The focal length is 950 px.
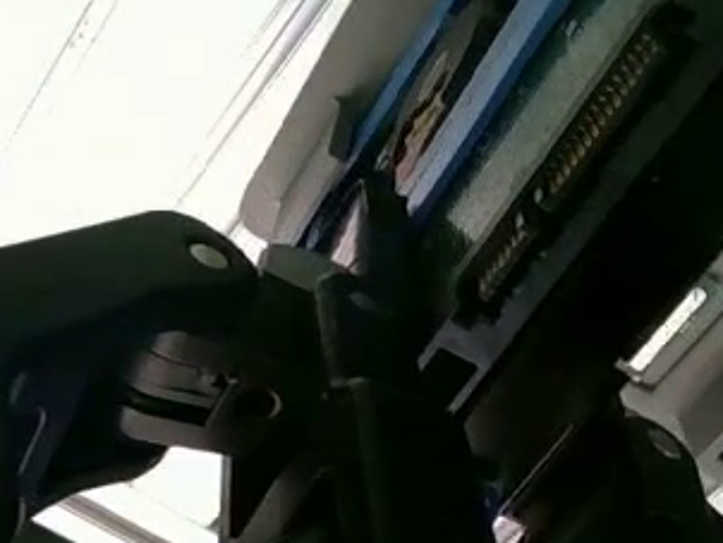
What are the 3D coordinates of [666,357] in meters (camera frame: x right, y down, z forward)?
(0.090, 0.025, 0.276)

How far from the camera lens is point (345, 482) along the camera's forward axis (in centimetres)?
8.6

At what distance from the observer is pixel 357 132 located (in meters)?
0.24

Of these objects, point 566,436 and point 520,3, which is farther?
point 520,3

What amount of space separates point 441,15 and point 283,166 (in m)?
0.07

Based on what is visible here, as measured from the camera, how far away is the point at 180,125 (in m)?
0.27

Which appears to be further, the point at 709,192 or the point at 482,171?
the point at 482,171

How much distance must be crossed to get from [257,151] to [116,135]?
1.56 inches

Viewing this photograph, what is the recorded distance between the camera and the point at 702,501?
11.1cm

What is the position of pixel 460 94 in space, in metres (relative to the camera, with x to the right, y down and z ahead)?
(0.018, -0.032, 0.174)

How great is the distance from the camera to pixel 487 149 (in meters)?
0.14

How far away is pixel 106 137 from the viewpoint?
271mm

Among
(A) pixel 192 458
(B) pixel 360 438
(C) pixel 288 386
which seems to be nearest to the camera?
(B) pixel 360 438

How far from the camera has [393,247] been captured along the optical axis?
0.462 ft

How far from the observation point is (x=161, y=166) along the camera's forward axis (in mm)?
274

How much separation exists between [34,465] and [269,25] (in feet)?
0.60

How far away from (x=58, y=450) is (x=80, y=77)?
0.19 m

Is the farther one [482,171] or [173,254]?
[482,171]

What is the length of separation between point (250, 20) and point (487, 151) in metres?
0.13

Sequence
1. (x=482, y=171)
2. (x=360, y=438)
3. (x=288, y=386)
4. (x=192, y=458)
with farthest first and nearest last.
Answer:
(x=192, y=458), (x=482, y=171), (x=288, y=386), (x=360, y=438)

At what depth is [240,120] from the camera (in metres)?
0.27

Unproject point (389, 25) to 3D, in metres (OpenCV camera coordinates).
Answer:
(0.007, -0.062, 0.245)

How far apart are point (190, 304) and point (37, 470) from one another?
23 mm
